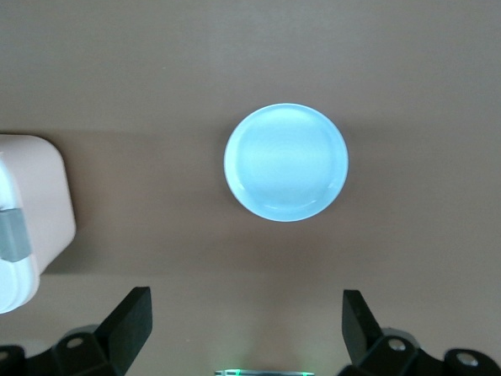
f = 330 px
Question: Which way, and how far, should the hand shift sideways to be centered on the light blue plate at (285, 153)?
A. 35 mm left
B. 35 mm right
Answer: B

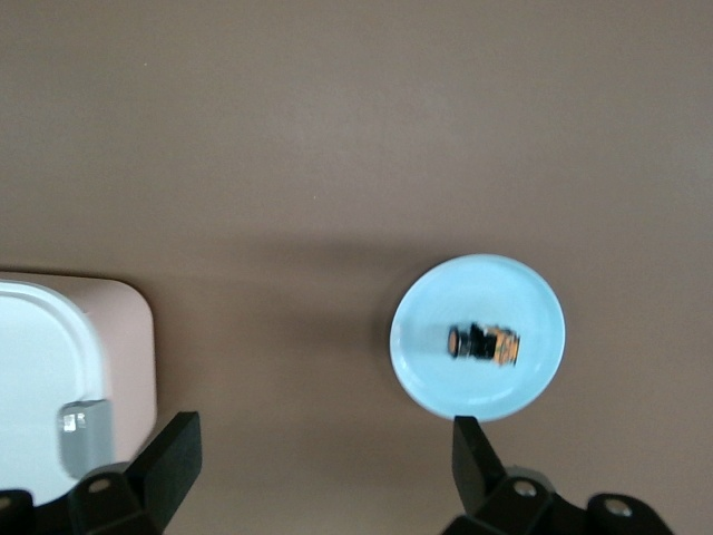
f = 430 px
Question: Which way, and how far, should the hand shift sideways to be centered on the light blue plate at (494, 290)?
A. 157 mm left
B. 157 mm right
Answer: B

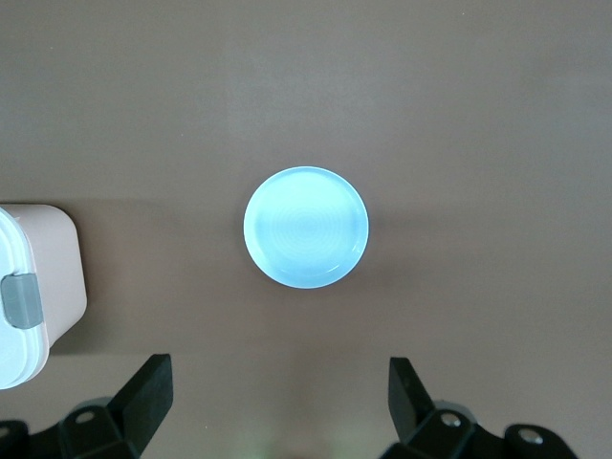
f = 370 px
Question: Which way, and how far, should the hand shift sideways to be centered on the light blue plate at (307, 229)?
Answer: 13 mm right

